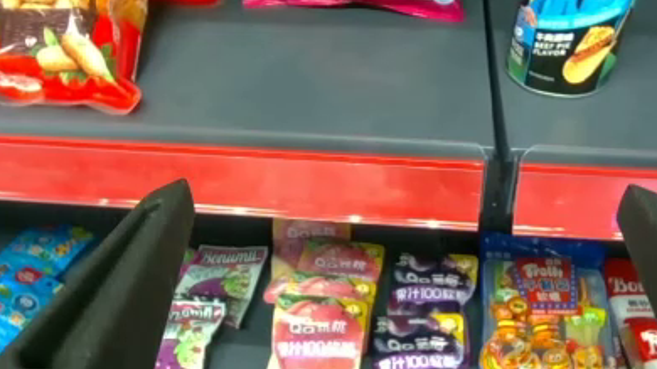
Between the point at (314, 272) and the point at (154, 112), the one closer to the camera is the point at (154, 112).
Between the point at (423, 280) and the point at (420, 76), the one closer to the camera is the point at (420, 76).
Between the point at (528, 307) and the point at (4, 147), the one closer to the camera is the point at (4, 147).
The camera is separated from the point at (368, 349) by 67.3 centimetres.
